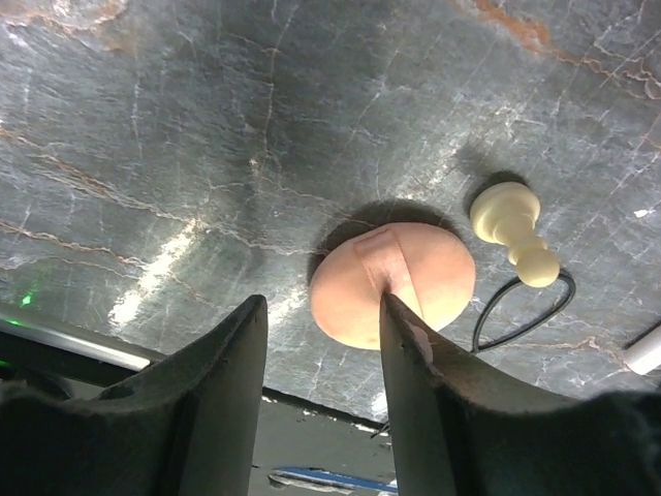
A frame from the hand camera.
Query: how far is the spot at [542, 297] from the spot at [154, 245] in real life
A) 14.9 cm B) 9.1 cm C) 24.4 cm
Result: A
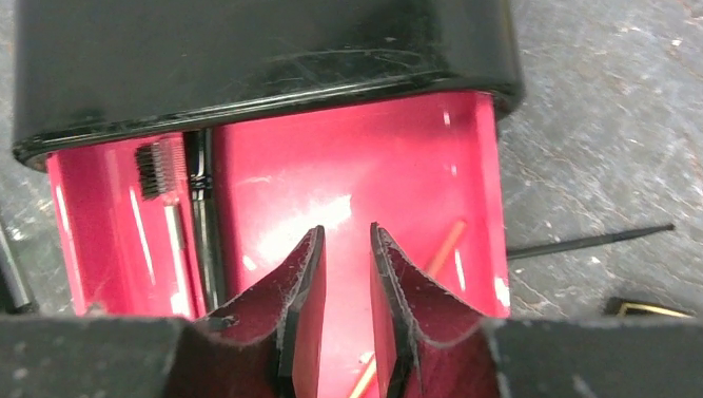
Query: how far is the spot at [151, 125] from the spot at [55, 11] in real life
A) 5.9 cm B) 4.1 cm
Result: A
